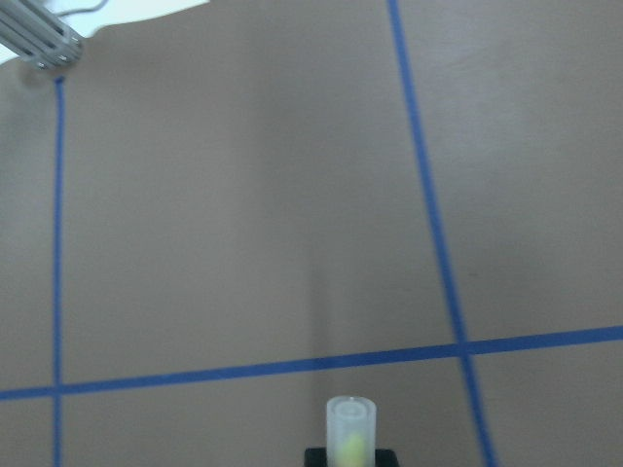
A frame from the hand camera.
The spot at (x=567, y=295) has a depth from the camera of 34.4 centimetres.
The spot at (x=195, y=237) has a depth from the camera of 45.9 centimetres.
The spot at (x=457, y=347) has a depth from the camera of 35.7 centimetres.
